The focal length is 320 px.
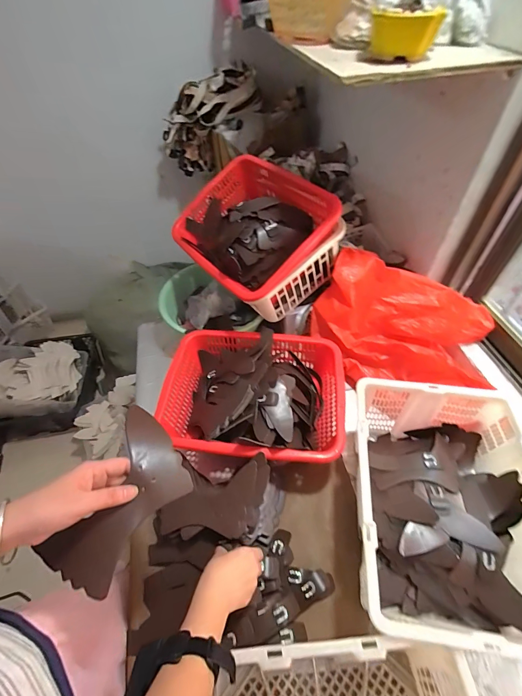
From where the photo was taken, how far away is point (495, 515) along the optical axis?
0.563m

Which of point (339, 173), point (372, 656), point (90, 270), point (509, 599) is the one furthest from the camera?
point (90, 270)

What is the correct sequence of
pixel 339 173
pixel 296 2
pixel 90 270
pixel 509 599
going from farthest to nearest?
pixel 90 270
pixel 339 173
pixel 296 2
pixel 509 599

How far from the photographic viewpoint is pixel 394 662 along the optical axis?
1.722 feet

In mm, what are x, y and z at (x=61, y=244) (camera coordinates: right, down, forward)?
(-1013, -525, 1649)

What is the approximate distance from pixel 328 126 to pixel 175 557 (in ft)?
5.033

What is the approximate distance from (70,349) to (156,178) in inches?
35.19

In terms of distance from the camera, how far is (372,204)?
3.426ft

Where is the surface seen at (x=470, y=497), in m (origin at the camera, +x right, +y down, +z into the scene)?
(0.386, 0.276, 0.598)

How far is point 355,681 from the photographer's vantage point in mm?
503

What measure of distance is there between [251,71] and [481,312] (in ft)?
3.538

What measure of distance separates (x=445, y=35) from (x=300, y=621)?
3.426 feet

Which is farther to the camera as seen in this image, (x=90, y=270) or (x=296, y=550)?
(x=90, y=270)

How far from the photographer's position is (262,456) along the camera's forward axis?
61.3cm

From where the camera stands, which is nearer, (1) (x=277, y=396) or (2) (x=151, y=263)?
(1) (x=277, y=396)

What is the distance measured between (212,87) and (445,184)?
87.7 centimetres

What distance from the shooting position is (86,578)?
347 millimetres

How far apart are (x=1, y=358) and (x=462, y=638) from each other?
179.7 cm

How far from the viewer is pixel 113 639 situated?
51.9cm

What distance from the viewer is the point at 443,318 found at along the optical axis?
76.0cm

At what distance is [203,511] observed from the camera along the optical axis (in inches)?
23.18

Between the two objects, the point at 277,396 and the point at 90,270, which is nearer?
the point at 277,396

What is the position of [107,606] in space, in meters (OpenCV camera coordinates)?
(-0.265, 0.448, 0.562)
